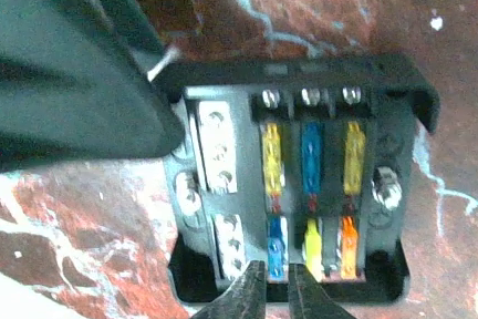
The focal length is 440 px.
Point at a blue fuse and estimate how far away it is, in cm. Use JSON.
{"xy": [312, 141], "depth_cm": 12.9}
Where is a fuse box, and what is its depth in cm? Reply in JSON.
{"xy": [288, 174], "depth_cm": 13.8}
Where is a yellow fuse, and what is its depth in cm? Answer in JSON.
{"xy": [356, 136], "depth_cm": 12.7}
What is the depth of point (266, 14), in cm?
13.7
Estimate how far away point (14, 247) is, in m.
0.196
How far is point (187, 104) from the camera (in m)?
0.128
